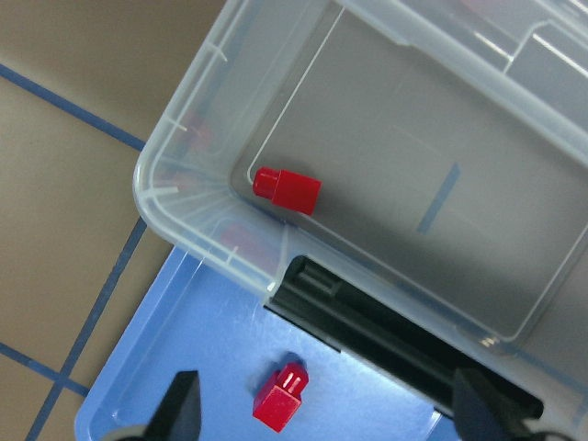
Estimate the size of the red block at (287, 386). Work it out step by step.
Actual span ≈ 5.9 cm
Edges: (263, 421), (301, 368)
Span in the image = √((301 - 263)² + (421 - 368)²) = 65 px
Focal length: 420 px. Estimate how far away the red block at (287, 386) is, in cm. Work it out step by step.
Depth = focal length · actual span / span in the image = 420 · 5.9 / 65 = 38.1 cm
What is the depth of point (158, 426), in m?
0.111
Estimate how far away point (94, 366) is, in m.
0.416
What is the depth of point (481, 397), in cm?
12.4
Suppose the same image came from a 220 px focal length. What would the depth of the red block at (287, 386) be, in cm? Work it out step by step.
Depth = focal length · actual span / span in the image = 220 · 5.9 / 65 = 20.0 cm
